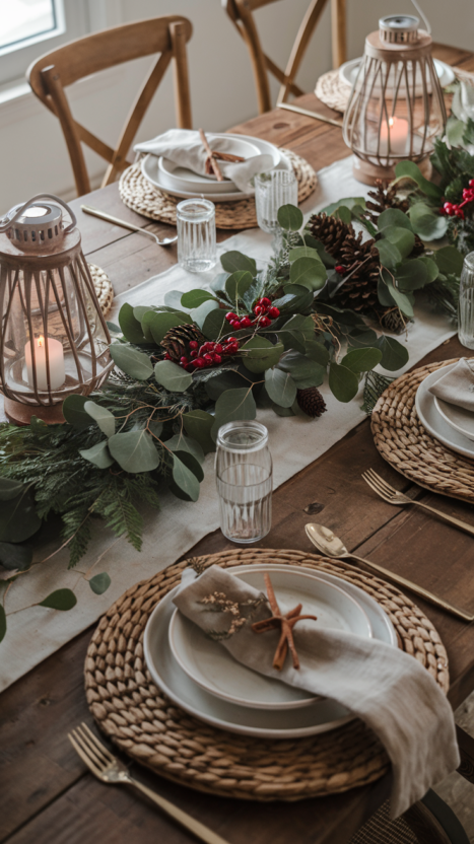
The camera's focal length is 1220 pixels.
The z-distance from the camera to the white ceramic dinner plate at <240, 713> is 1.2 m.
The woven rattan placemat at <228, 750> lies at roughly 1.2 m from the camera.
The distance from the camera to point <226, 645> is 1.2 m.
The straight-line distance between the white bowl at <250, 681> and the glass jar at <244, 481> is 0.3 m.
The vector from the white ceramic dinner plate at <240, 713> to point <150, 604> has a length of 0.2 m.
